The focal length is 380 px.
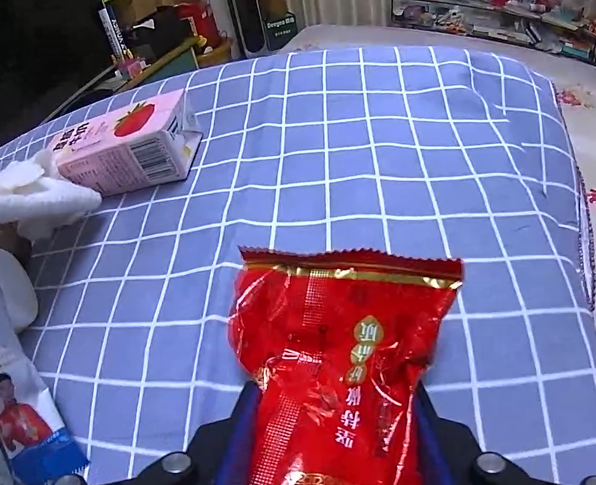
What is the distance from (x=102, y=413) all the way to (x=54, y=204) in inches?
4.47

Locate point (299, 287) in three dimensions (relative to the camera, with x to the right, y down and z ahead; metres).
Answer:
(0.000, 0.015, 0.122)

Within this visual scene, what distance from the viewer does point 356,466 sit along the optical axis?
0.285ft

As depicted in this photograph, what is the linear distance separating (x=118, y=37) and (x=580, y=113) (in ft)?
6.84

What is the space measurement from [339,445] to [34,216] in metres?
0.19

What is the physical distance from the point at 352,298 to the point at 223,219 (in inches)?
3.71

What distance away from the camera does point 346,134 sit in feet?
0.69

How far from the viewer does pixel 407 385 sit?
100 mm

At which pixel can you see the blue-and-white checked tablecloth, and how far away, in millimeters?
(397, 143), 200 millimeters

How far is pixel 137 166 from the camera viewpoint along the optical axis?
20.8 centimetres

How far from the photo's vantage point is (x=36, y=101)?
4.310 ft

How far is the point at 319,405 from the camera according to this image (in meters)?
0.10

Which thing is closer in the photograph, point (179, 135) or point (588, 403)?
point (588, 403)

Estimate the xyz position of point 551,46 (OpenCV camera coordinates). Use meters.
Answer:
(1.358, -1.178, 1.553)

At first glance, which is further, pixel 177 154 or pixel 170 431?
pixel 177 154

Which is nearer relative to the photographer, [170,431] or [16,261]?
[170,431]

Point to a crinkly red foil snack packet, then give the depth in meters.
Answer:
(345,406), 0.100 meters

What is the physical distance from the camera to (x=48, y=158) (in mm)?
202

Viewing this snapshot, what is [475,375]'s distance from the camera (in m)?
0.11
